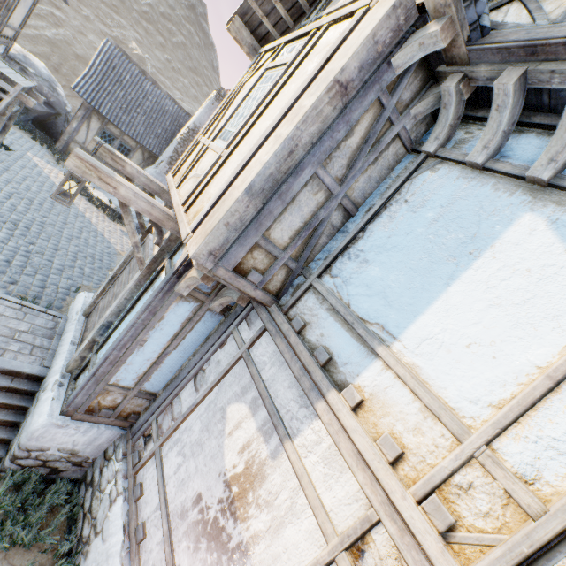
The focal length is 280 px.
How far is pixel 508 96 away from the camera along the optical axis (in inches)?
86.7

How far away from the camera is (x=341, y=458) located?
88.4 inches

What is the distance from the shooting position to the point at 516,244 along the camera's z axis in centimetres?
210

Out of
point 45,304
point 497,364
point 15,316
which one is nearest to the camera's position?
point 497,364

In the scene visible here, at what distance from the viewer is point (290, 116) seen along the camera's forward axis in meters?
2.76

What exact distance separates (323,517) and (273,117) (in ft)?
12.2

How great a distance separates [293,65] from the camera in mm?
3506

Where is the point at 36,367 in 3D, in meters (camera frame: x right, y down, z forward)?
(-3.78, 1.30, 4.35)

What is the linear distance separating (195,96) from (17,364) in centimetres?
9416

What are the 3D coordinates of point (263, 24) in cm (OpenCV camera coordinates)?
(-38, -492, 538)

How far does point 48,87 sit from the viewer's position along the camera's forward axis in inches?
565

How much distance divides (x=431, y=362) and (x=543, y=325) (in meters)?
0.71

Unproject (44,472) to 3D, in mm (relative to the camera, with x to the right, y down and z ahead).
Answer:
(-3306, 2632, 3926)

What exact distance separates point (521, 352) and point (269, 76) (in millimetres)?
4438

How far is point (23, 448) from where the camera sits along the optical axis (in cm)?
361

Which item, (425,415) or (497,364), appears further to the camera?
(425,415)

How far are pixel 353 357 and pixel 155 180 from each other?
14.3 ft

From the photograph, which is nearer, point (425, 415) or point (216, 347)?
point (425, 415)

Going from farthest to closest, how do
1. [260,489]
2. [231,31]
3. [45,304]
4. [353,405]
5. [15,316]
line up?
[45,304] > [231,31] > [15,316] > [260,489] > [353,405]

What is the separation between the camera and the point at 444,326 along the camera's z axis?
217 centimetres

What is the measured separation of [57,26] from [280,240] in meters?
60.1

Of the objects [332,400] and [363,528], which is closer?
[363,528]

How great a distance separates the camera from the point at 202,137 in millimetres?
5211
